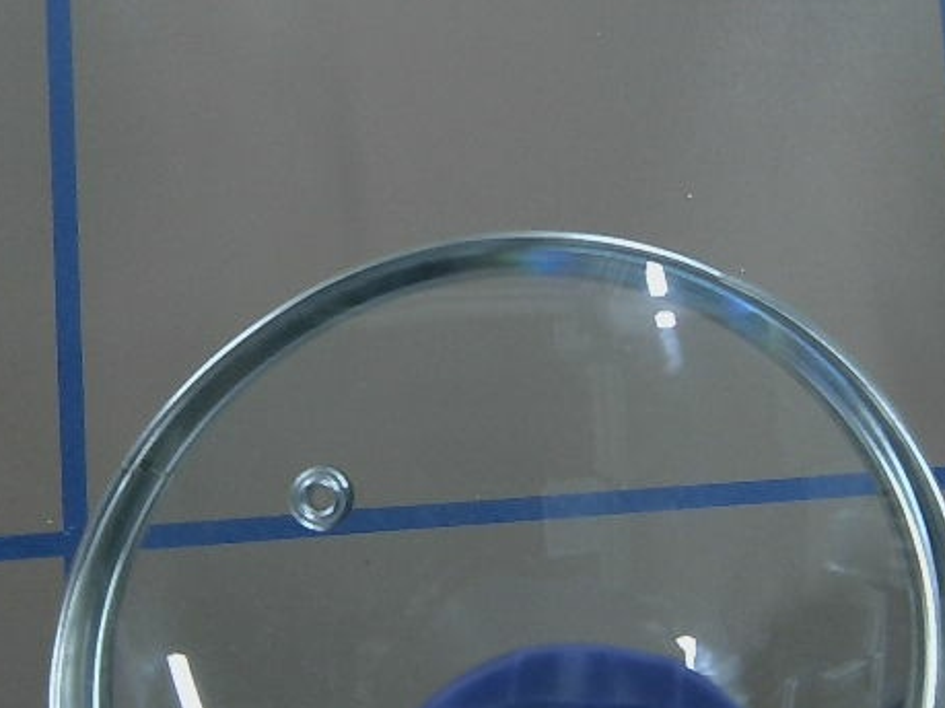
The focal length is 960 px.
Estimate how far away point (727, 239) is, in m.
0.425
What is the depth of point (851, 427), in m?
0.221
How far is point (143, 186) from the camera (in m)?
0.404
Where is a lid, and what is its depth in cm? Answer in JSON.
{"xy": [550, 449], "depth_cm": 40.4}
